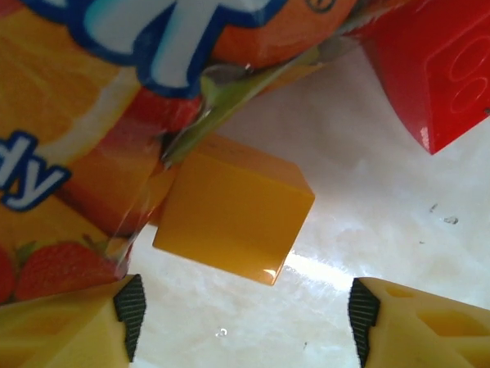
**Where is the yellow-orange brick @ column 228, row 217 left-right relative to the gripper fingers, and how far (centimetres)?**
0.5 centimeters to the left.

**Calculate the tool-frame translation, excluding approach, that aligns the gripper with the candy bag @ column 77, row 97. [centimetres]**
2.6 centimeters to the left, then 6.1 centimeters up.

**How far past the fingertips, in the pointing direction, is the red brick @ column 447, row 64 (centimetres)?**
Around 1.7 centimeters.

**Gripper-to-red brick @ column 447, row 64 alignment offset, please. [centimetres]**
5.1 centimeters to the right, then 6.1 centimeters up.

**Robot, how far forward along the tool axis is the yellow-orange brick @ column 228, row 217 from your fingertips (centimetres)?**
Around 0.7 centimeters.

